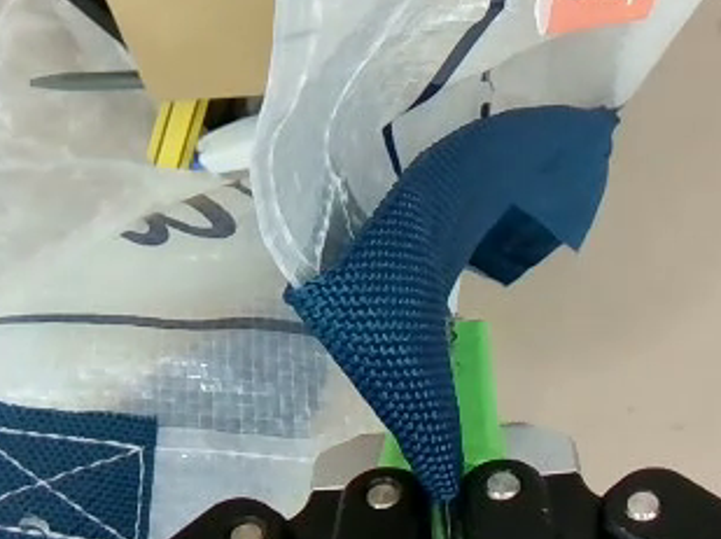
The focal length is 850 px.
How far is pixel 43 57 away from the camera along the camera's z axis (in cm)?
32.7

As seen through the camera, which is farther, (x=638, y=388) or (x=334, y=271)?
(x=638, y=388)

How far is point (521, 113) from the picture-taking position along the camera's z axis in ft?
0.47

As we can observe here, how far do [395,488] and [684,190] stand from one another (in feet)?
0.93

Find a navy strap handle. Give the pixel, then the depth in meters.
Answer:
(395,297), 0.119 meters

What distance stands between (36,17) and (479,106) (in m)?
0.24

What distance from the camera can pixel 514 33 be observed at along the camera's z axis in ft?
0.41

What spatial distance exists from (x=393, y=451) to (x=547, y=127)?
0.07m

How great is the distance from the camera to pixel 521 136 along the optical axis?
0.476 feet

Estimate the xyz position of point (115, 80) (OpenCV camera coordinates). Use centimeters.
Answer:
(-10.4, -7.9, 34.4)

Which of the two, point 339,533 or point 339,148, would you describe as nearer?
point 339,533

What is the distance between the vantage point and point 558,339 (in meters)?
0.40

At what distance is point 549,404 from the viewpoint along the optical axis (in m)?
0.41

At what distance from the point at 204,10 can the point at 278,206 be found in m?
0.19

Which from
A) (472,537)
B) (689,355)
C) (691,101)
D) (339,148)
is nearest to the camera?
(472,537)

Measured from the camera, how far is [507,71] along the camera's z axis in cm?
13.4

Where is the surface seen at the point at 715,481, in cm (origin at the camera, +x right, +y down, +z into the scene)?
(18.6, 11.5, 41.5)

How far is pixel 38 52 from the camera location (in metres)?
0.32
